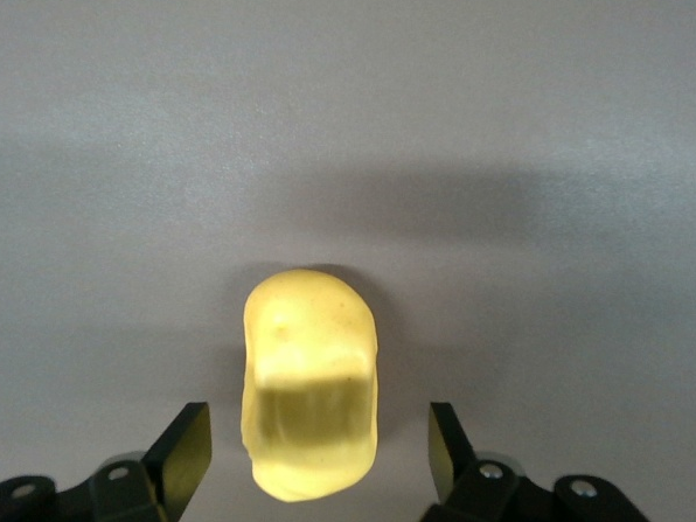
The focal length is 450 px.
- How much deeper does pixel (680, 126) sit in the image than pixel (479, 485) in cm? A rough figure will do.
- 8 centimetres
- how far away is pixel (405, 413) from pixel (430, 64)
I need it in cm. A rough figure will do.
- 15 centimetres
- i need the depth for pixel (253, 259)
I need it in cm. A rough figure will do.
- 19 centimetres
- Guess how far pixel (242, 346) is from the lens. I need it in cm. A rough figure will do.
- 20 centimetres
- Now find how far pixel (680, 126) is from pixel (96, 223). I need it in cm. A rough figure will do.
- 24 centimetres
- I want to know how far pixel (479, 485) is from pixel (242, 346). I need it in cm. A rough figure will do.
- 12 centimetres
- Say the depth of pixel (96, 223). I need it in cm. A rough figure will do.
- 19 centimetres
